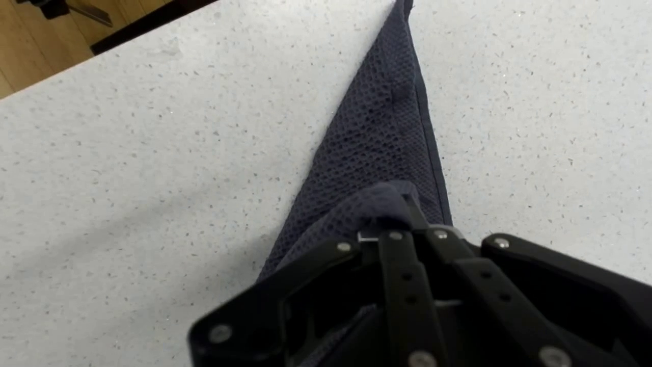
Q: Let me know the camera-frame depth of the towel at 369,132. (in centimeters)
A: ~25.7 centimeters
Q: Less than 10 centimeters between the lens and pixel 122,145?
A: no
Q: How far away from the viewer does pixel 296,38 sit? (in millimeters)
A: ~246 millimeters
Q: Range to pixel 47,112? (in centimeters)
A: ~23.7 centimeters
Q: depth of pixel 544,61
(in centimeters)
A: ~27.0 centimeters
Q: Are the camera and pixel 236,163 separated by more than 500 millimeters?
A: no
